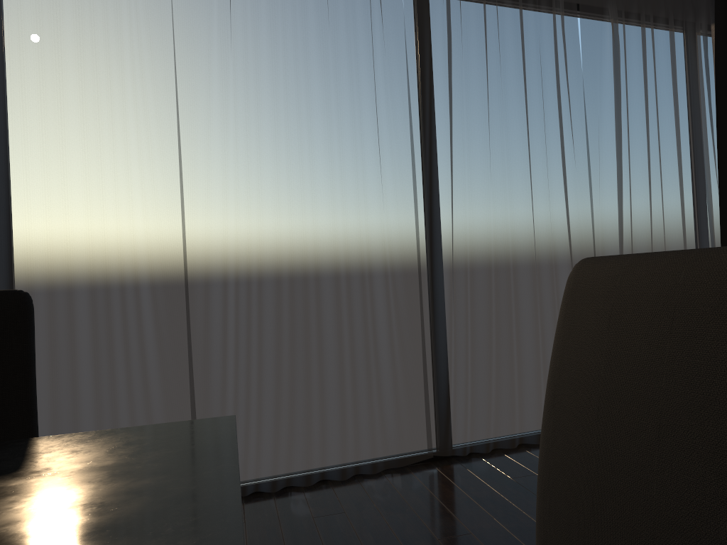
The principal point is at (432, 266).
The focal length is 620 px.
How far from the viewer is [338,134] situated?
120 inches

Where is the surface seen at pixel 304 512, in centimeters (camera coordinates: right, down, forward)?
(-53, 102, 258)

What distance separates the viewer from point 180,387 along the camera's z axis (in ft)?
8.81

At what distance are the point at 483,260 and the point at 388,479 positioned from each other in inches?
46.8

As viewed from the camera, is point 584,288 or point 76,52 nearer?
point 584,288

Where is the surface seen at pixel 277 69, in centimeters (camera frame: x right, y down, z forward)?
(-71, -90, 286)

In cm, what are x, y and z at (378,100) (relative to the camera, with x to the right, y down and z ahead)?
(-27, -83, 312)

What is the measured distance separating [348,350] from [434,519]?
917 mm

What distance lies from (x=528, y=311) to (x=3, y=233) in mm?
2424

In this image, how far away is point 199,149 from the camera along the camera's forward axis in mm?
2757

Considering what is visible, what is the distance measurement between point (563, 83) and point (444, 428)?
2.01m

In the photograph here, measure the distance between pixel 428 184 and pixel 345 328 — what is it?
861 millimetres

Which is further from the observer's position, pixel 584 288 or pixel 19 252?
pixel 19 252

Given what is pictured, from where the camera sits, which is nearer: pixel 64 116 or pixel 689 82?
pixel 64 116

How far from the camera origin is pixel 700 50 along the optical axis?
393cm

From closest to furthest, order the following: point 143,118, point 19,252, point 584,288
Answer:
point 584,288 → point 19,252 → point 143,118

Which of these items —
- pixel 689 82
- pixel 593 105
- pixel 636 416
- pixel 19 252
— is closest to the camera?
pixel 636 416

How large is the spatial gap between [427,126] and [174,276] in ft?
4.70

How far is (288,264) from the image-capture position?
290cm

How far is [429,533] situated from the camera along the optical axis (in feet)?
7.57

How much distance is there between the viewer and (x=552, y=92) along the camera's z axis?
3494 mm

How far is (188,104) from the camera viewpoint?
273 cm

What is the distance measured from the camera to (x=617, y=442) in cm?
62
